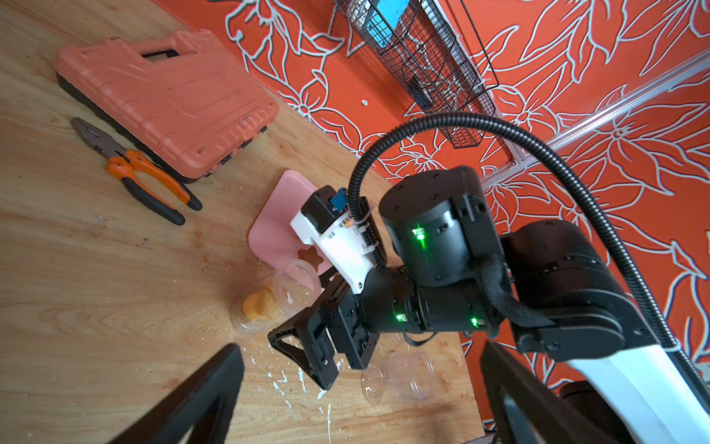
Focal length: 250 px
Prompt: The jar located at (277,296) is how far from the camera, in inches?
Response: 11

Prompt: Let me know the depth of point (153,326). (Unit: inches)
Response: 11

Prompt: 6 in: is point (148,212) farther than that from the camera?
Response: yes

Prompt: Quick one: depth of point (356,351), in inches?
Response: 8

